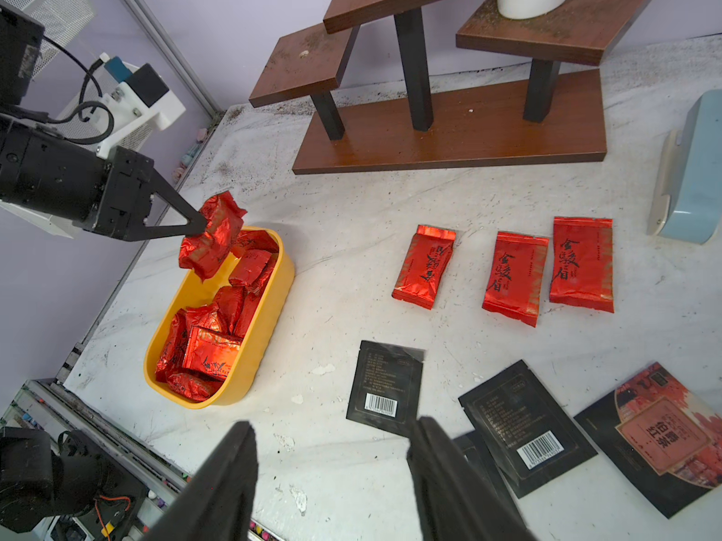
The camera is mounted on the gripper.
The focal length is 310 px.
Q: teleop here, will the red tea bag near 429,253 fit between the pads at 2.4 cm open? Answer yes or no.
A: no
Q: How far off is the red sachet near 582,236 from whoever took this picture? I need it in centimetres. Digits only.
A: 35.0
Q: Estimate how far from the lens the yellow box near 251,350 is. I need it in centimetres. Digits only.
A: 40.4
